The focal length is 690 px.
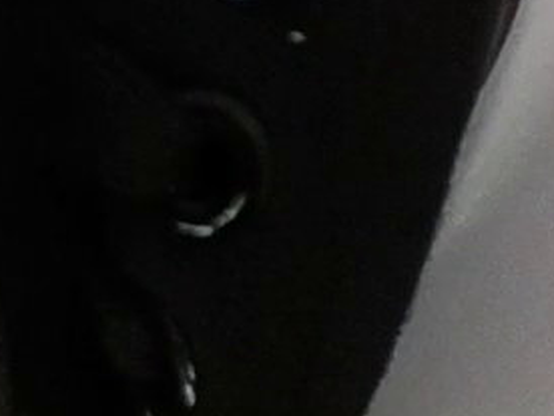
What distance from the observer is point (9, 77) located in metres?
0.055

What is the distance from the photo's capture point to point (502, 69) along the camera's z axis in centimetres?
9.0

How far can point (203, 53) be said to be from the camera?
5.4 cm

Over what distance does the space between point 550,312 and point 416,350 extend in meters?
0.021

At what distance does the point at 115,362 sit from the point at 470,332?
0.058 meters

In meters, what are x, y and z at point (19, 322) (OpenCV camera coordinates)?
(-0.022, 0.010, 0.056)

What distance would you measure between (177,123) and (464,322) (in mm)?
61

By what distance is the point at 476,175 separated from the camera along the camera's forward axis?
0.094m

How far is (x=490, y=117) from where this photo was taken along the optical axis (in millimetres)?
91

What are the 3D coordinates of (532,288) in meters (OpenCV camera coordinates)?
(0.036, 0.012, 0.094)

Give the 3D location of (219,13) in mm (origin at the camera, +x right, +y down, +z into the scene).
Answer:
(-5, -15, 54)

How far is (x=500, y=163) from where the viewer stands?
0.092 meters

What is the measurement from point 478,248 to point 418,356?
19mm

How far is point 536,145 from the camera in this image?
0.090 metres

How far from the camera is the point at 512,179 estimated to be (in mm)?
92

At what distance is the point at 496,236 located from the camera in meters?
0.094
